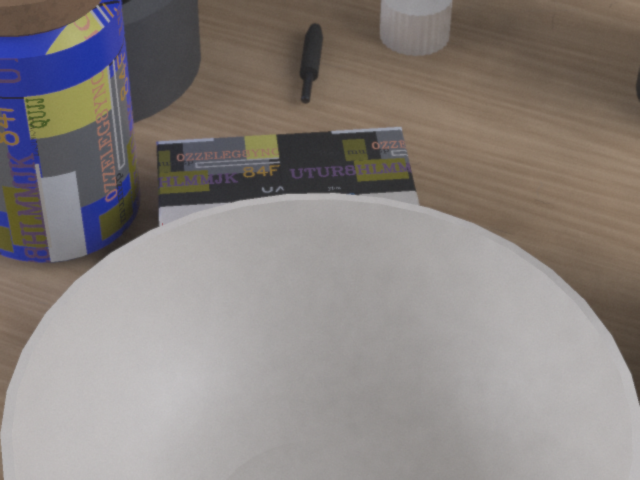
sensor-to-cap at (415, 25) distance - 61.1 cm
point (455, 139) camera distance - 58.1 cm
distance camera to point (387, 155) - 52.9 cm
viewer distance to the plug at (310, 60) - 60.5 cm
point (94, 72) camera distance - 47.5 cm
